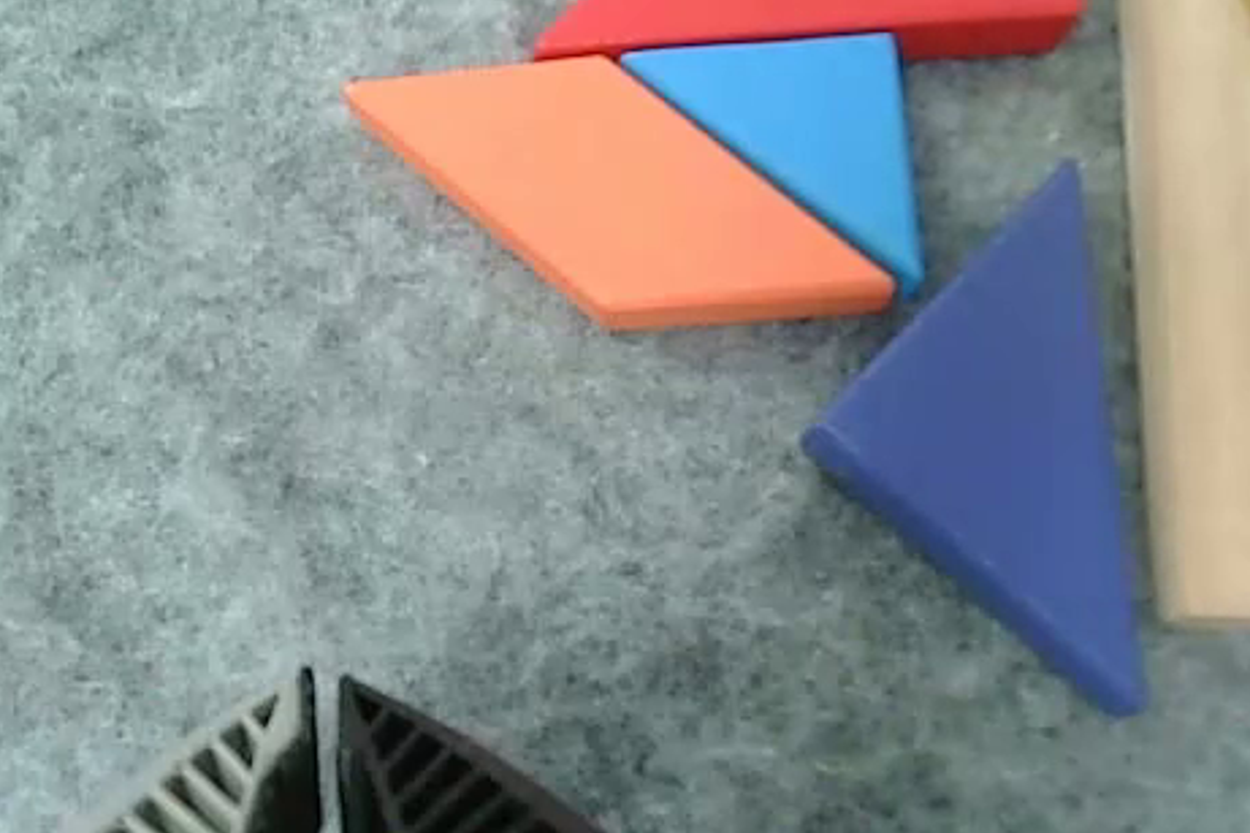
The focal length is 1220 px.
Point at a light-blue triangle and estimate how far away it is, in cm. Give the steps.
Pixel: (812, 107)
Edge pixels: (768, 174), (882, 36)
Size in pixels = √((882 − 768)² + (174 − 36)²) = 179 px
Physical size ≈ 2.3 cm
Distance from the camera = focal length × physical size / size in pixels = 1220 × 2.3 / 179 = 15.7 cm
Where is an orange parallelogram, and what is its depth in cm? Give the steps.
Pixel: (565, 158)
Edge pixels: (551, 281), (679, 116)
Size in pixels = √((679 − 551)² + (281 − 116)²) = 209 px
Physical size ≈ 2.6 cm
Distance from the camera = focal length × physical size / size in pixels = 1220 × 2.6 / 209 = 15.2 cm
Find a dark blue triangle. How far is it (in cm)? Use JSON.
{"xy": [974, 432], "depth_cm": 14.1}
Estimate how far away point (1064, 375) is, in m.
0.142
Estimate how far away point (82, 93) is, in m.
0.169
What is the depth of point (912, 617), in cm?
14.5
